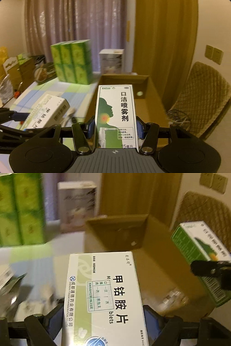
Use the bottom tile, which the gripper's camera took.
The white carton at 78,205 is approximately 14.0 cm in width.
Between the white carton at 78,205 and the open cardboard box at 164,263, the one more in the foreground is the open cardboard box.
